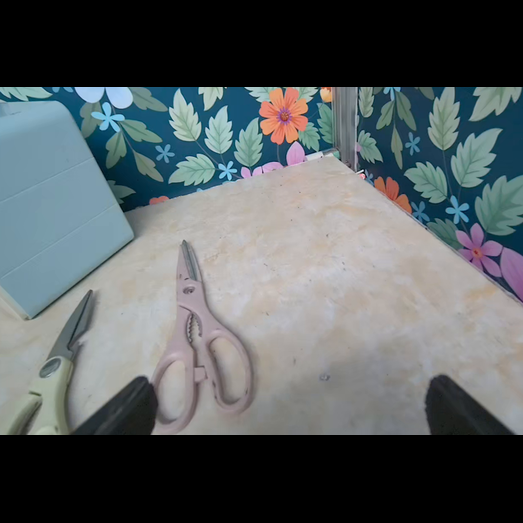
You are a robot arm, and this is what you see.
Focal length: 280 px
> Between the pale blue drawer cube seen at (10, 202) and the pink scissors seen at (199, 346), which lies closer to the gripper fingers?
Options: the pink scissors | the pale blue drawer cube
the pink scissors
